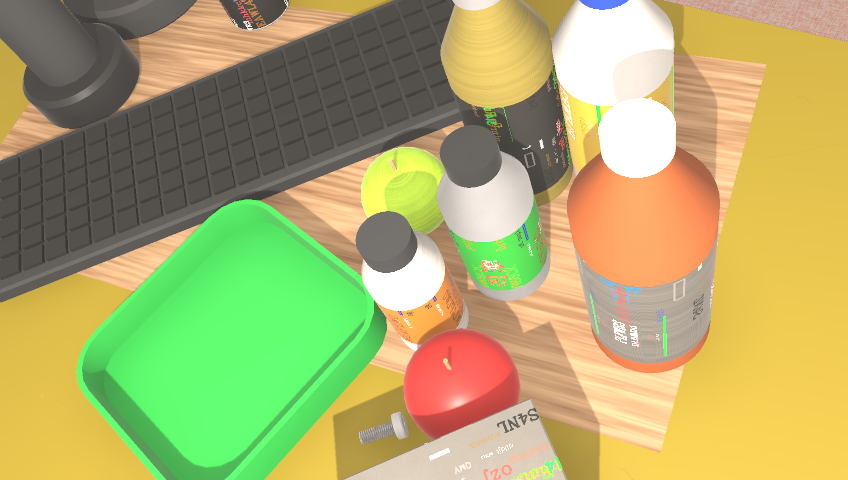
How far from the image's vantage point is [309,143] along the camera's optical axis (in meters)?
0.601

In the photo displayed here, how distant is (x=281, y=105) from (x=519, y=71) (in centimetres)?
24.5

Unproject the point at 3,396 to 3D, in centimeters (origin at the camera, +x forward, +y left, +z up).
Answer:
(58.1, 29.0, -10.8)

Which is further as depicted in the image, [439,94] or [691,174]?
[439,94]

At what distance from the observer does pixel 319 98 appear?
0.621 m

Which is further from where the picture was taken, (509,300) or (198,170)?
(198,170)

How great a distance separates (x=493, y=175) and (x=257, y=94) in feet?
0.909

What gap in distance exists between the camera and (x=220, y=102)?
25.53 inches

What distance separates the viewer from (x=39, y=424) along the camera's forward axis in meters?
0.562

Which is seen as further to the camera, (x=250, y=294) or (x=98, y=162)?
(x=98, y=162)

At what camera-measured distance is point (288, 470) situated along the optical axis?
19.72 inches

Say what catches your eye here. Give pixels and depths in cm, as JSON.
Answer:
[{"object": "bottle", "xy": [492, 215], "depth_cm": 44.1}, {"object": "keyboard", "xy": [224, 142], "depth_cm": 62.2}]

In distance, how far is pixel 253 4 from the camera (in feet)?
2.203

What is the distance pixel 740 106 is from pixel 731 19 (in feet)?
0.248

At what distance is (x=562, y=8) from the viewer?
62.6cm

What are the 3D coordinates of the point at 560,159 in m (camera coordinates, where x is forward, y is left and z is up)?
(0.521, -0.085, 0.050)

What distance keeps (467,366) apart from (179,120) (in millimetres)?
334

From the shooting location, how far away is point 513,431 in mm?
398
